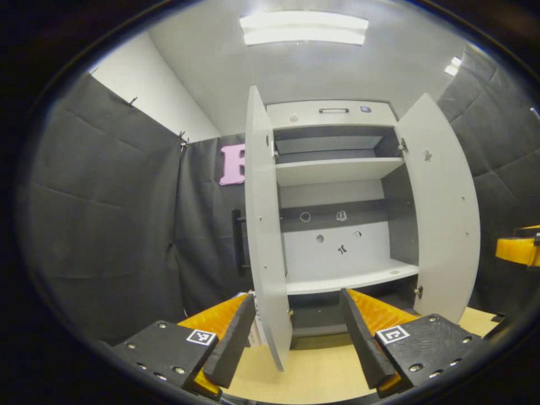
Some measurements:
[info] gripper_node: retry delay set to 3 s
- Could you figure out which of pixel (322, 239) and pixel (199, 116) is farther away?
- Pixel (199, 116).
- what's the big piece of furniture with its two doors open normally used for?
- storing things
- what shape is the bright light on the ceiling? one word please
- rectangular
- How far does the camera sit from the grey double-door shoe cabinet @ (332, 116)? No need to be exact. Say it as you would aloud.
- Five hundred ninety-one millimetres.
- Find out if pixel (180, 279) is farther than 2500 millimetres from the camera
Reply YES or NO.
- NO.
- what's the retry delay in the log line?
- 3 s
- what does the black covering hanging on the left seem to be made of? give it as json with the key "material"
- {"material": "fabric"}
